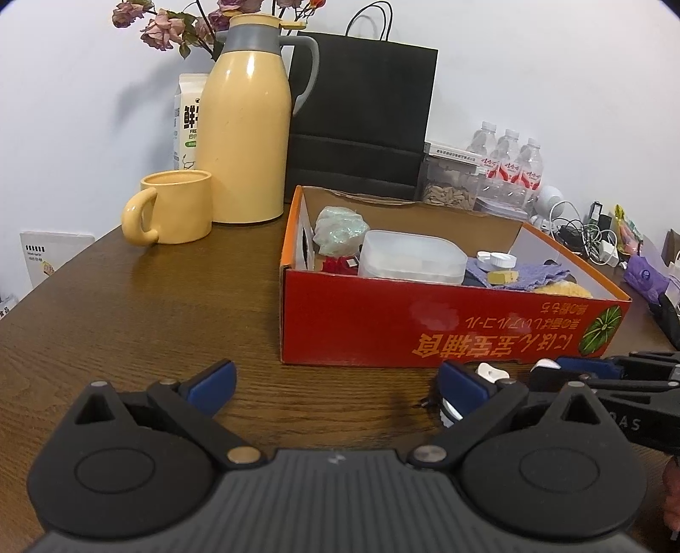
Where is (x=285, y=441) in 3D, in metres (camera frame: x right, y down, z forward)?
(-0.028, 0.084, 0.153)

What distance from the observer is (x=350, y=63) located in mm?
453

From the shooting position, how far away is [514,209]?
54.7 cm

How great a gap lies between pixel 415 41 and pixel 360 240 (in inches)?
19.94

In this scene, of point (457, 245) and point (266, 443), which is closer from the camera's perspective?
point (266, 443)

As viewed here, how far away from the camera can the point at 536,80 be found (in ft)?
1.700

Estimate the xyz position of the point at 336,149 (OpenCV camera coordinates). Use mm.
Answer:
(-3, -233, 519)

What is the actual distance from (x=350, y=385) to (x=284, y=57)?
1.998ft

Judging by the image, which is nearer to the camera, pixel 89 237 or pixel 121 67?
pixel 121 67

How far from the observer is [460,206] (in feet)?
1.778

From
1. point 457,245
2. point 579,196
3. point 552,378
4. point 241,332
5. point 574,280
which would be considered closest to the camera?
point 552,378

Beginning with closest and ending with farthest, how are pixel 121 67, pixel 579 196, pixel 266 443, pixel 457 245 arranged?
pixel 266 443, pixel 457 245, pixel 121 67, pixel 579 196

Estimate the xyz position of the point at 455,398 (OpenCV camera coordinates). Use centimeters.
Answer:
(4.8, 4.6, 11.7)

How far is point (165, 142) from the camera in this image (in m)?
0.597

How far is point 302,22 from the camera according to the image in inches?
13.18

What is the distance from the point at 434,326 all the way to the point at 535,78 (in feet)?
2.359

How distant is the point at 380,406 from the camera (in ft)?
0.599

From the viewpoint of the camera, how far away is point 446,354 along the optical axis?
209mm

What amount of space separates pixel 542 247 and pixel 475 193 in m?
0.212

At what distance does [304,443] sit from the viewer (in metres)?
0.153

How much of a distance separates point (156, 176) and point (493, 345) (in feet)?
1.406

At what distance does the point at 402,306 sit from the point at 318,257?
183 millimetres

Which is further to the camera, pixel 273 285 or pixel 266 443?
pixel 273 285
